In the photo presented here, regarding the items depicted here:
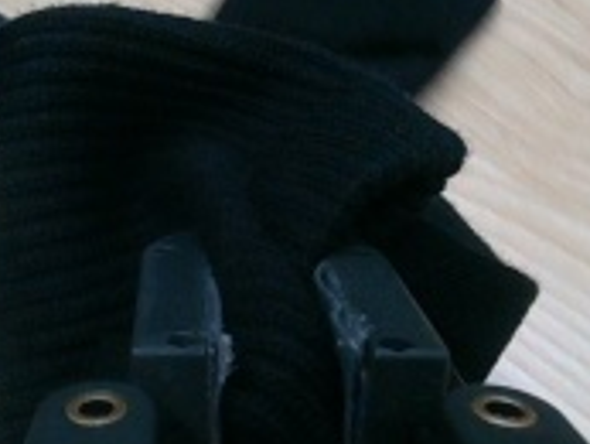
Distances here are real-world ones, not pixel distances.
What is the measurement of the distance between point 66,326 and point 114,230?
1.6 cm

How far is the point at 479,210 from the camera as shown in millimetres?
245

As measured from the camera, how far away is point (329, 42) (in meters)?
0.258

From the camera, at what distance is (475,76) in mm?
283

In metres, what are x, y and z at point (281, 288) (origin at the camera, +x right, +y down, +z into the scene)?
(-0.002, 0.008, 0.088)

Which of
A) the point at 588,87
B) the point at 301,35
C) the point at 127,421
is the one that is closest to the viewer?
the point at 127,421

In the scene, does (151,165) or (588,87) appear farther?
(588,87)

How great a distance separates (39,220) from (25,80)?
0.023 meters

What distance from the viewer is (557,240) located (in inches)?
9.43

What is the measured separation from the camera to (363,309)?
81 millimetres

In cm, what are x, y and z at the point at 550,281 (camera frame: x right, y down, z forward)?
(7.4, 1.8, 23.0)

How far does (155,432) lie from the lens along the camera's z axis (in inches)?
2.58

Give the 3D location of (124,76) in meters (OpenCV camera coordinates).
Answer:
(-0.025, -0.021, 0.105)

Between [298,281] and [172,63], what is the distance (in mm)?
38

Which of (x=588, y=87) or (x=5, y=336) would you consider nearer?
(x=5, y=336)

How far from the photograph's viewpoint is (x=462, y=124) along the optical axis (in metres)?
0.267

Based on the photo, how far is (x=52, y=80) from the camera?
10.5 centimetres

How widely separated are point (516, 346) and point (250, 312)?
0.148 metres

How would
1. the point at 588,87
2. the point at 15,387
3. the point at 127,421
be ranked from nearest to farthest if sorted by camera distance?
the point at 127,421 → the point at 15,387 → the point at 588,87

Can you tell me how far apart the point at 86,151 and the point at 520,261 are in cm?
16.1

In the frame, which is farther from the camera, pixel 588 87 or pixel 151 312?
pixel 588 87

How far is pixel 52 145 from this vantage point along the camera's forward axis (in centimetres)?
10.5

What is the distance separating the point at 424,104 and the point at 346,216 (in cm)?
18.4
